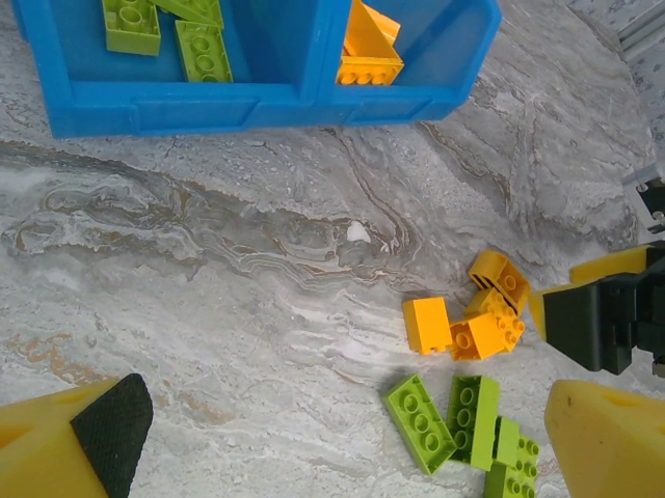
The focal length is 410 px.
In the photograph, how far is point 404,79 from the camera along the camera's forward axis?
1.275ft

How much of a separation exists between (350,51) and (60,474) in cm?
35.0

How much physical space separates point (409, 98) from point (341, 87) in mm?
64

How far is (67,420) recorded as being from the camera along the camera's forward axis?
0.07 m

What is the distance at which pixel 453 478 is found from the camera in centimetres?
30.7

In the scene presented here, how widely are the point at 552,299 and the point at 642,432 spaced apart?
0.766 ft

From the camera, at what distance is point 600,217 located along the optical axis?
0.51 m

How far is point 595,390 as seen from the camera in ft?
0.26

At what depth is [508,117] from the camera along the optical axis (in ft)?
1.56

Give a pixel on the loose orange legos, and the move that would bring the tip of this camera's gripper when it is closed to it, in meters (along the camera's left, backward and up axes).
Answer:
[468, 316], offset (-0.110, -0.255, -0.023)

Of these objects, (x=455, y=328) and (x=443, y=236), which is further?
(x=443, y=236)

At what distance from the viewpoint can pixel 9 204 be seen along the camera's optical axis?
0.22 meters

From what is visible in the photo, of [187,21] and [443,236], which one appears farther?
[443,236]

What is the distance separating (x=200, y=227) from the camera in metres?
0.27

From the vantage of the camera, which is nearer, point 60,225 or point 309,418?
point 60,225

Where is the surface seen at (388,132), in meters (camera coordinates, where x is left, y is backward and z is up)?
(-0.047, -0.377, 0.109)

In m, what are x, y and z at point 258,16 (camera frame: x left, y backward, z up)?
(0.057, -0.293, 0.169)

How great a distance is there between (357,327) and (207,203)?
140 mm
